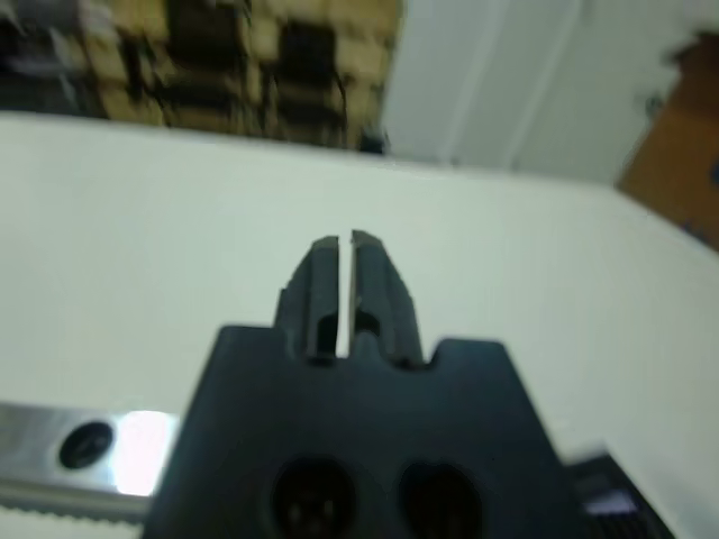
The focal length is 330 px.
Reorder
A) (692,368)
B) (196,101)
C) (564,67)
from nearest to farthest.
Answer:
(692,368) < (196,101) < (564,67)

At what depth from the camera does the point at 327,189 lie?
49.6cm

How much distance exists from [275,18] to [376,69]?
822 millimetres

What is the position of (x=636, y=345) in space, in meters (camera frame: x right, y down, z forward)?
(0.308, 0.077, 0.340)

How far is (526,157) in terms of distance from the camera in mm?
2804

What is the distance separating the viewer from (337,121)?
7.717 feet

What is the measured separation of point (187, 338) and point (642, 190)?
2.123m

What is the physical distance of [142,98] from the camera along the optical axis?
7.060 feet

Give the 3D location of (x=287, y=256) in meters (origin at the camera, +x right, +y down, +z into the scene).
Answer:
(-0.053, -0.015, 0.336)

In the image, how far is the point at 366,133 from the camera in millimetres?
2845

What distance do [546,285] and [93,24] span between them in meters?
2.997

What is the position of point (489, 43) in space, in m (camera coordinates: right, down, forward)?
(1.113, -1.701, 2.453)

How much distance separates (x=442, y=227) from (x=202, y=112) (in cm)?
221.1

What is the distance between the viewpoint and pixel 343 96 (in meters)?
2.554

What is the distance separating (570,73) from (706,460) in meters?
3.053

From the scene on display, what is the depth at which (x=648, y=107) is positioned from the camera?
189.9 cm

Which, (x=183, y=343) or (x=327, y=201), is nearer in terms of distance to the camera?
(x=183, y=343)

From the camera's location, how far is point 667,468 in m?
0.228

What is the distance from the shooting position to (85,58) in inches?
85.60

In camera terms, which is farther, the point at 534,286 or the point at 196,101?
the point at 196,101

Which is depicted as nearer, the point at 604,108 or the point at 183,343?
the point at 183,343

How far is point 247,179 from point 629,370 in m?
0.483

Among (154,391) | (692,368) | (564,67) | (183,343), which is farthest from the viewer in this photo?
(564,67)
